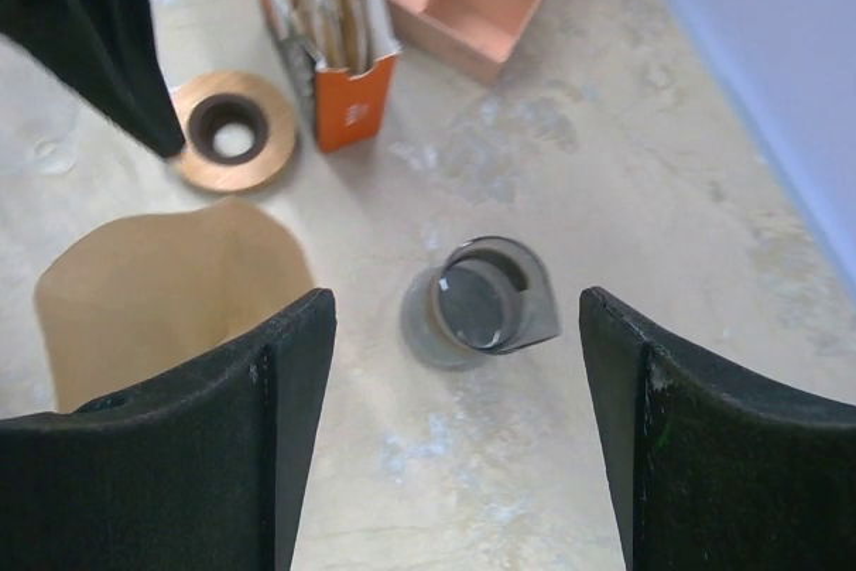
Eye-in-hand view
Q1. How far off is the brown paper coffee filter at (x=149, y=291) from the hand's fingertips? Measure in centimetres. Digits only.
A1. 16.4

